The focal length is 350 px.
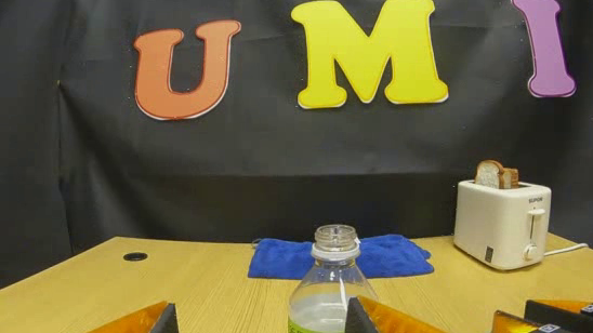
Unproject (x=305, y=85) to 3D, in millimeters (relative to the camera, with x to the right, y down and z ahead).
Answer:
(22, -197, 728)

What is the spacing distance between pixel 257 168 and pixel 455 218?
45.6 centimetres

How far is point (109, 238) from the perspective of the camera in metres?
0.800

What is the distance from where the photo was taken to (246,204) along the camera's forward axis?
29.58 inches

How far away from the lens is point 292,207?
73.8 cm

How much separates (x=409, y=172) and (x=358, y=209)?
0.138 meters

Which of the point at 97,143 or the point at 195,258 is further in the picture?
the point at 97,143

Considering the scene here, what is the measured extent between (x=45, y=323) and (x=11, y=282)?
1.637ft

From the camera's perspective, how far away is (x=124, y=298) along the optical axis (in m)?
0.425

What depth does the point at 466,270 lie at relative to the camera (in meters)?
0.506

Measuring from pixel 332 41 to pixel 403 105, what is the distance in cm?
21.8

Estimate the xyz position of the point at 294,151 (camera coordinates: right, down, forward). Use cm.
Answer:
(-0.3, -3.5, 72.1)

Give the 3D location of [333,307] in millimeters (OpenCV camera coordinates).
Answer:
(23, 90, 179)

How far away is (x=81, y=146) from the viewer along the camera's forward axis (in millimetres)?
803

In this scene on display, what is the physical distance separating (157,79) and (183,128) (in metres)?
0.170

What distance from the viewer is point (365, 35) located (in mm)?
703

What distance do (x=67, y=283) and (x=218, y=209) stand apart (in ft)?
1.272

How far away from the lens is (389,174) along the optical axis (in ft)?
2.277

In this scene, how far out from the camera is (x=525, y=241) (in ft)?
1.522
